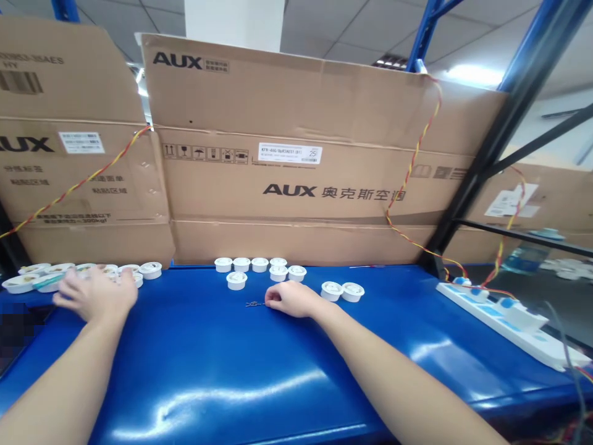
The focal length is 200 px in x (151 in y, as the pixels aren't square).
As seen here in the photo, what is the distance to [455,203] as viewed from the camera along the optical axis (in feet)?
2.059

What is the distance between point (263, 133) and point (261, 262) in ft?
1.401

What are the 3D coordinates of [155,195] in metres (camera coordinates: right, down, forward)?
(-0.329, -0.082, 0.415)

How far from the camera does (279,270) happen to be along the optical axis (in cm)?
51.3

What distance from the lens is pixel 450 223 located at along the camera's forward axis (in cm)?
64.8

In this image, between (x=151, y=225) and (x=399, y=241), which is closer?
(x=151, y=225)

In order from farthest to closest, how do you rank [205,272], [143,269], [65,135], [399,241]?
[399,241], [205,272], [143,269], [65,135]

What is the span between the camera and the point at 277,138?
1.393 ft

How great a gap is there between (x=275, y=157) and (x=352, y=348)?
0.479 meters

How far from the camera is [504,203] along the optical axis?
0.706 meters

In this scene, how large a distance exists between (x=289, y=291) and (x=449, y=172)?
1.916 feet

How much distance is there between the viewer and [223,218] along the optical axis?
48.7 cm

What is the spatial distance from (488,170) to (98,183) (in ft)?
3.099

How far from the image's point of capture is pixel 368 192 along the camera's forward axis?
0.538 m

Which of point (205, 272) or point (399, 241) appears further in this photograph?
point (399, 241)

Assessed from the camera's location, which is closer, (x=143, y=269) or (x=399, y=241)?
(x=143, y=269)

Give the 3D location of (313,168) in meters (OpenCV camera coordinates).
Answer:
(0.036, -0.168, 0.476)

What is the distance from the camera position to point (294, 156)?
45.1cm

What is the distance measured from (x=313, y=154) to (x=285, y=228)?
253 mm

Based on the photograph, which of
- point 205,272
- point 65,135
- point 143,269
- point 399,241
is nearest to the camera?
point 65,135

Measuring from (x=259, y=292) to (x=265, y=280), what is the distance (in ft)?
0.191

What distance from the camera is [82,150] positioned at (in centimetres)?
33.7

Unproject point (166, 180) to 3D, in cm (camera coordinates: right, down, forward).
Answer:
(-30.1, -12.9, 41.7)
